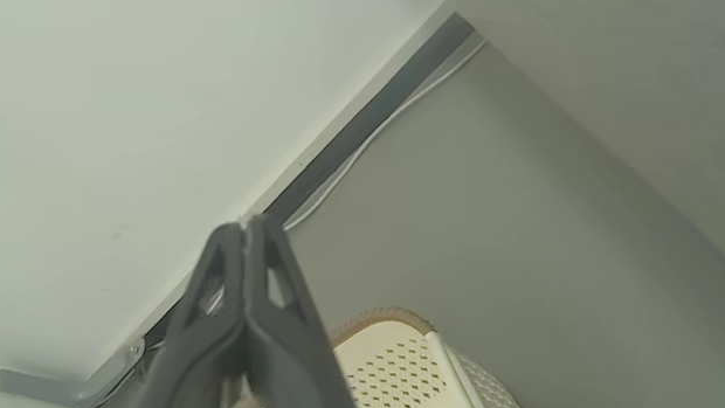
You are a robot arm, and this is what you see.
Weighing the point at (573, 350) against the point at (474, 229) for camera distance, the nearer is the point at (573, 350).
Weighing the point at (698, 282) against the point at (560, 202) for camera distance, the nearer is the point at (698, 282).
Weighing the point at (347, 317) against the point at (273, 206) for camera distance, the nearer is the point at (347, 317).
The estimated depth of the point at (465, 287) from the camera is 0.674 m.
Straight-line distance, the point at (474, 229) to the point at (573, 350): 0.178 m.
